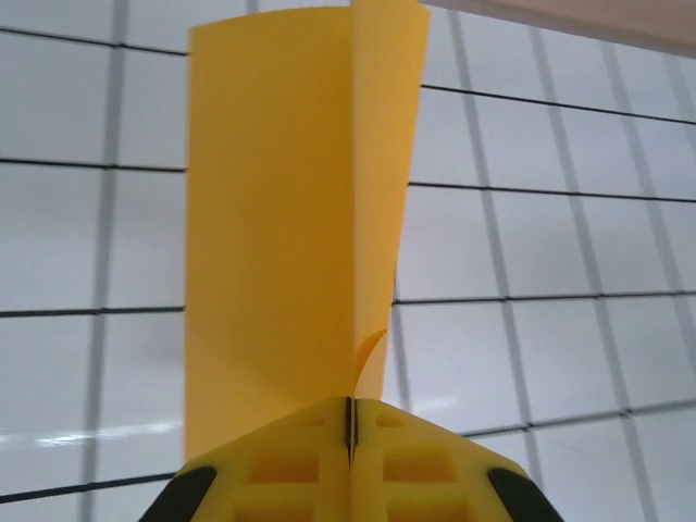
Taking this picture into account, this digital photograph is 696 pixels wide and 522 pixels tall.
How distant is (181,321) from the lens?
0.279m

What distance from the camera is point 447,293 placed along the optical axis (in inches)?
13.43

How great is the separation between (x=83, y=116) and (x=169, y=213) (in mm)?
91

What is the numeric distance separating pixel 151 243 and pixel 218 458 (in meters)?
0.250

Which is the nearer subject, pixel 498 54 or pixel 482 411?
pixel 482 411

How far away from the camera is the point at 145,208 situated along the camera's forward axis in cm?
29.2

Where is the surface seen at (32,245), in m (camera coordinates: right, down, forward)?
(-0.196, -0.011, 0.266)

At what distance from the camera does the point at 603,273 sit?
395mm

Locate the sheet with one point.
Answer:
[277, 218]

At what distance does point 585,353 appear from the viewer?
1.193ft

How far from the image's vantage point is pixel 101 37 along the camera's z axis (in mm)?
316

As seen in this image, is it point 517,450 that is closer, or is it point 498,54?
point 517,450

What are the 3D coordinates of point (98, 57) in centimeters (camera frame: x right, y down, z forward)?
(-18.1, -15.1, 31.2)

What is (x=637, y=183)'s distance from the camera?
0.442 m

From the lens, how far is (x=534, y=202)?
0.394m

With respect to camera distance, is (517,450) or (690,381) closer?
(517,450)

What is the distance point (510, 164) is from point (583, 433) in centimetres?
23.8

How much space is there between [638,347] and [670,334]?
0.044 metres
